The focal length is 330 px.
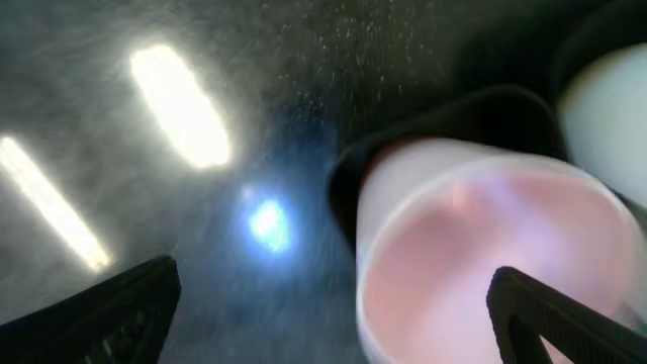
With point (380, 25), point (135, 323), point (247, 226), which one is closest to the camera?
point (135, 323)

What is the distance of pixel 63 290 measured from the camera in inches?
7.11

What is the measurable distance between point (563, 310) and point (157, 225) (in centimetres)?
17.2

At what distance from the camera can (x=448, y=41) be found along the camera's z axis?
154mm

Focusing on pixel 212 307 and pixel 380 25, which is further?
pixel 212 307

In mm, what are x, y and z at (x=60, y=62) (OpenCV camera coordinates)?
(-116, -55, 147)

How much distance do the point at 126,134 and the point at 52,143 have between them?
0.119 feet

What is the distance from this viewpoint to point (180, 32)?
14.6cm

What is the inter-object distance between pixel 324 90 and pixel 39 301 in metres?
0.195

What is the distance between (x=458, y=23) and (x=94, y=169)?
189 mm

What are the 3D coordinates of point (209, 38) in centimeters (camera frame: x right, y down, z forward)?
(-4.8, -6.5, 14.8)

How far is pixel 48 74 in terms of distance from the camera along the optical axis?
0.485 feet

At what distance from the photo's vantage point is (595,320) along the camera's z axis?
63 mm

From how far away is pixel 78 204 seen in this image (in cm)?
16.7

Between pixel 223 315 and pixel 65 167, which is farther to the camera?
pixel 223 315

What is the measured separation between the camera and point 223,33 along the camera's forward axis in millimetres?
147

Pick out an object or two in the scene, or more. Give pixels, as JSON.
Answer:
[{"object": "pink cup", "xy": [485, 252]}]

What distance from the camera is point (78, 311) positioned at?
6.3 cm
